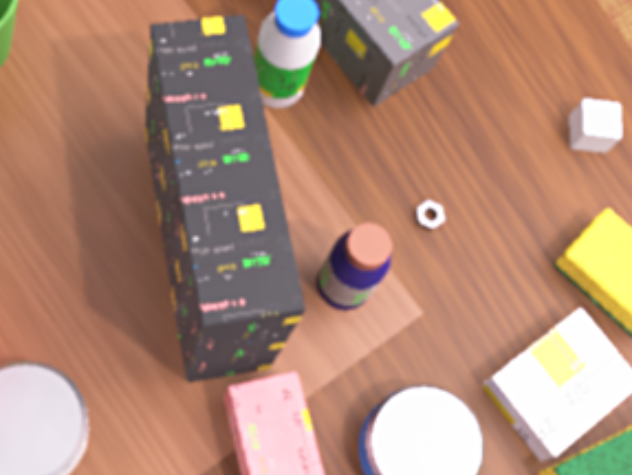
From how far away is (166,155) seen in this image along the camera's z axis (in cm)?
69.9

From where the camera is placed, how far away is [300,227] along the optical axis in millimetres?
836

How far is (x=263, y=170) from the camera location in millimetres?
665

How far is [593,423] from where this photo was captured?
0.80 m

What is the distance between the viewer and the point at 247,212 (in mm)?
654

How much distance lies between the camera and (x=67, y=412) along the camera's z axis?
2.386ft

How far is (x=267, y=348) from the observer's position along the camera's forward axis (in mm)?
724
